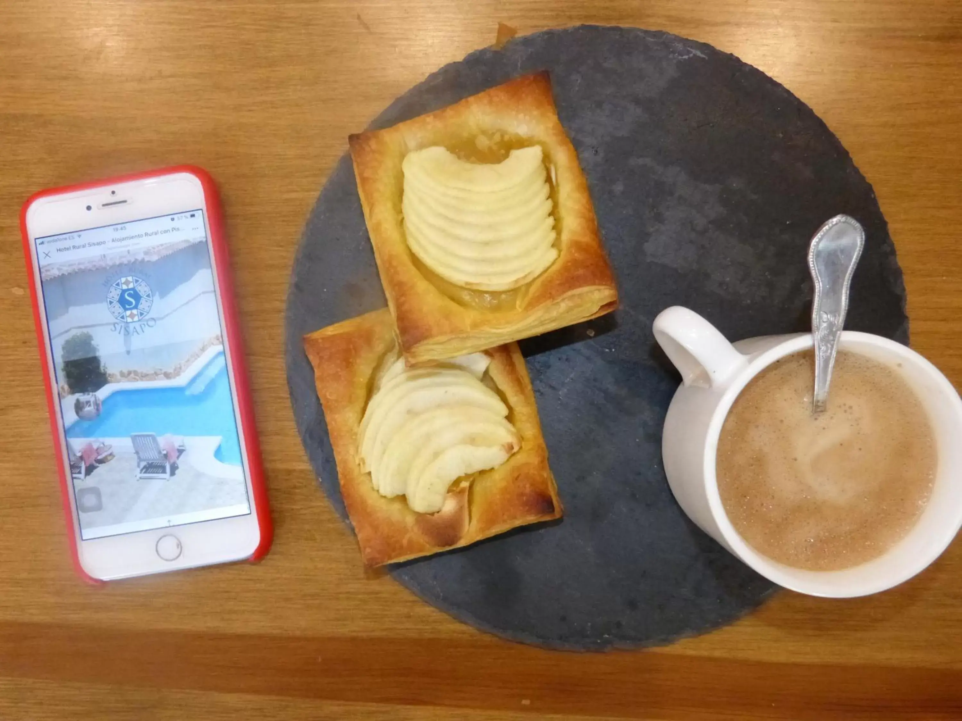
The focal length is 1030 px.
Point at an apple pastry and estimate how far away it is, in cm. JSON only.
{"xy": [483, 222], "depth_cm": 35.9}
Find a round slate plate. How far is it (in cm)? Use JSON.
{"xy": [604, 377], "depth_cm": 40.3}
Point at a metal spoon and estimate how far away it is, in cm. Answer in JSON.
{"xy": [831, 294], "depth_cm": 34.5}
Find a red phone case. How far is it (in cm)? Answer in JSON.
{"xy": [228, 330], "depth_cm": 42.0}
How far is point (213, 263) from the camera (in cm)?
42.2
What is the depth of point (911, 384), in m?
0.351
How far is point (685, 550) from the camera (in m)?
0.404
